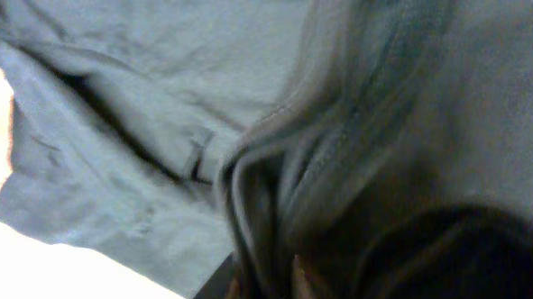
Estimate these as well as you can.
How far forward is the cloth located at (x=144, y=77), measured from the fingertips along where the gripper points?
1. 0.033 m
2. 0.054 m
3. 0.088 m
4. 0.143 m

4

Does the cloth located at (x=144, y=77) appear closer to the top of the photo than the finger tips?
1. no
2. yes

2

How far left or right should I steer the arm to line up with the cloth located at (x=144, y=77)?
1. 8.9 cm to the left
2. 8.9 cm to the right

1

